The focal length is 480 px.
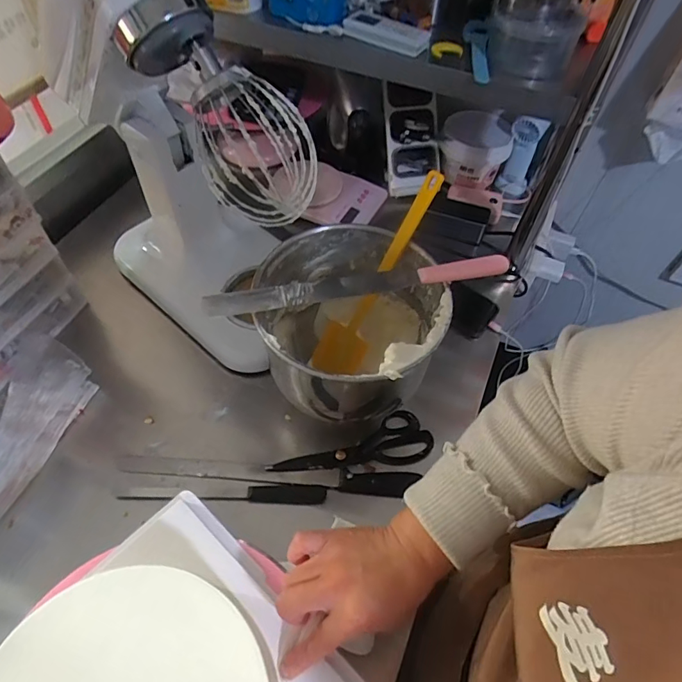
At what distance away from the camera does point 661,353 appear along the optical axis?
0.941 ft

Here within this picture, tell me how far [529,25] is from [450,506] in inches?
23.37

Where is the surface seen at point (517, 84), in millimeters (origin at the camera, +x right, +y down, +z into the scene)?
(235, -342, 634)

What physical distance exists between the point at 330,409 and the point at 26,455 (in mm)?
394

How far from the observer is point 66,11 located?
51.7 centimetres

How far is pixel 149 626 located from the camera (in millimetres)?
341

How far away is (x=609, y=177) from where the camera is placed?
2.991 feet

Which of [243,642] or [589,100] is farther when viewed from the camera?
[589,100]

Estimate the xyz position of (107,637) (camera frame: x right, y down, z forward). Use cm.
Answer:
(-16.3, 20.7, 33.3)

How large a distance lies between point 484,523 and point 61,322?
68.5cm

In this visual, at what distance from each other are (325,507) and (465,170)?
64.9 cm

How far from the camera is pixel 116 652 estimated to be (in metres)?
0.330

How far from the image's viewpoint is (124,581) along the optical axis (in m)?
0.352

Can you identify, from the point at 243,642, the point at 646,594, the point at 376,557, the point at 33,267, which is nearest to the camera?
the point at 646,594

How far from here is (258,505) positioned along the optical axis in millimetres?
609

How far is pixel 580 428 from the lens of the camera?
370mm

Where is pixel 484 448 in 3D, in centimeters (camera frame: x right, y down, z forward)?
(12.5, 9.3, 41.5)

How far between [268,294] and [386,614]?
333 millimetres

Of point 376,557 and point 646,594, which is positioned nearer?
point 646,594

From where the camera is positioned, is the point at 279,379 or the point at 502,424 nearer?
the point at 502,424

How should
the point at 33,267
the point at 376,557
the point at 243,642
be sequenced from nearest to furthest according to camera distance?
the point at 243,642 → the point at 376,557 → the point at 33,267

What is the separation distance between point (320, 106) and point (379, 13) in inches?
8.27

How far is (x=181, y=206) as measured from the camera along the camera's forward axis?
2.277 ft
